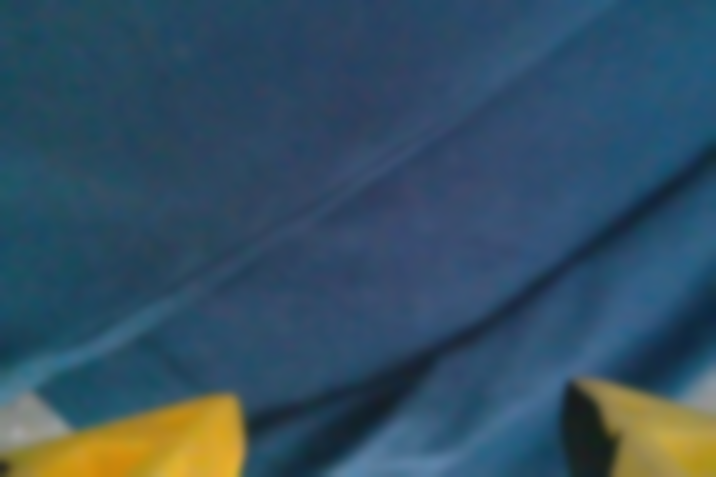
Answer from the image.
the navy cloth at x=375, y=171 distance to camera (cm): 13
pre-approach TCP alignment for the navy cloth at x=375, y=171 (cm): 1 left, then 3 up
